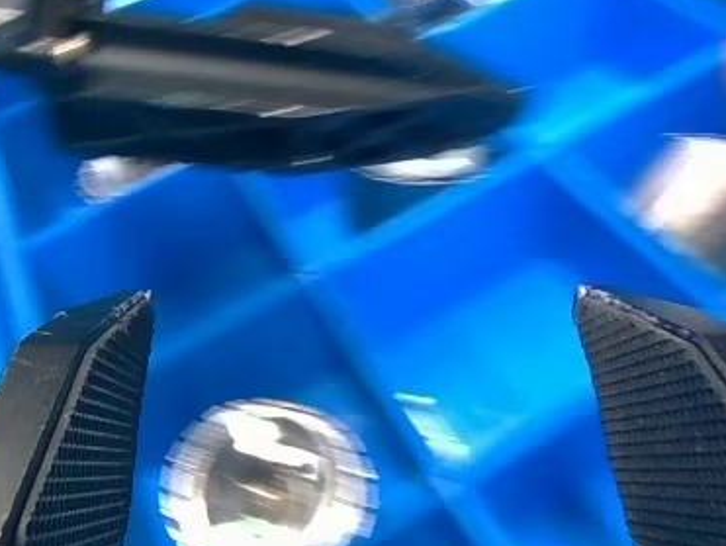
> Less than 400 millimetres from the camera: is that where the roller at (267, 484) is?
Yes.
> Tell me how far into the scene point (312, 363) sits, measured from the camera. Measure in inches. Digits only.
6.3
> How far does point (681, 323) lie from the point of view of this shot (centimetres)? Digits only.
8.6
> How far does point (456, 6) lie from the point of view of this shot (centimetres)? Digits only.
21.6
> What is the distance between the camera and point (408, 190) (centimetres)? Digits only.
17.3
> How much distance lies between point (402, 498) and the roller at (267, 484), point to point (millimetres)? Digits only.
32
